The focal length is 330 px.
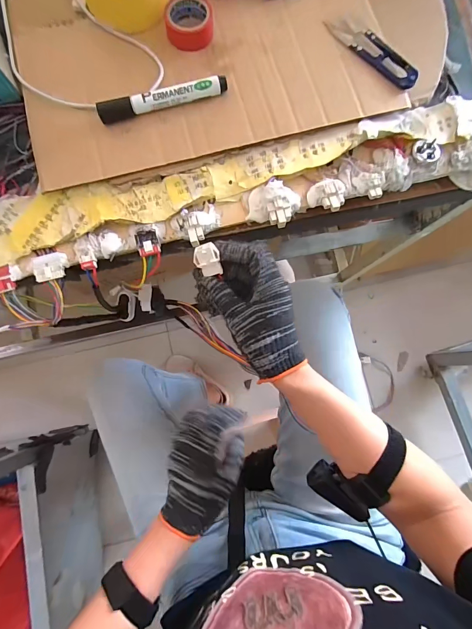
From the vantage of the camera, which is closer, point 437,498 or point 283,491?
point 437,498

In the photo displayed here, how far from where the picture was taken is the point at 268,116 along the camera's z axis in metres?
0.336

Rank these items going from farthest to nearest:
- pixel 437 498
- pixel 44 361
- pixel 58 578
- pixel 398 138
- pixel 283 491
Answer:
pixel 44 361 > pixel 58 578 > pixel 283 491 > pixel 398 138 > pixel 437 498

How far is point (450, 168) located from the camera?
0.344 metres

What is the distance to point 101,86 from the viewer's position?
1.127ft

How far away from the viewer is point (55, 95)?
0.340 meters

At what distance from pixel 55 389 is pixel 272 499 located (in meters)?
0.815

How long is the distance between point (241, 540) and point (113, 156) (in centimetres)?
47.2

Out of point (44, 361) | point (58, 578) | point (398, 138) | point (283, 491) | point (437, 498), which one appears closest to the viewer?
point (437, 498)

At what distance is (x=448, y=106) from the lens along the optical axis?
0.346 metres

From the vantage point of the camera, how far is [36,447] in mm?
705

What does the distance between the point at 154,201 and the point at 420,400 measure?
1032 mm

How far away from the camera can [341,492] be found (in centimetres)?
35.6

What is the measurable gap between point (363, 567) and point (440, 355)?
830 millimetres

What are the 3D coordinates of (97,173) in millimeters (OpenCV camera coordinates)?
(-137, -140, 327)

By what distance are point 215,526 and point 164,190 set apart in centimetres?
45.0

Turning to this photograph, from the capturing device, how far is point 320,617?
225mm

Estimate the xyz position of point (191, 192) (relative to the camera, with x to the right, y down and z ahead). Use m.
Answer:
(-0.045, -0.123, 0.333)

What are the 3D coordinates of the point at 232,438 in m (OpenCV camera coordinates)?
(-0.004, 0.155, 0.410)

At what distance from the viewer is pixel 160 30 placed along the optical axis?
355 mm

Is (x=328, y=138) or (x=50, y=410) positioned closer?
(x=328, y=138)

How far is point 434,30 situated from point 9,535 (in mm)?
1226

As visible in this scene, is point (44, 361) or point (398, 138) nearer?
point (398, 138)
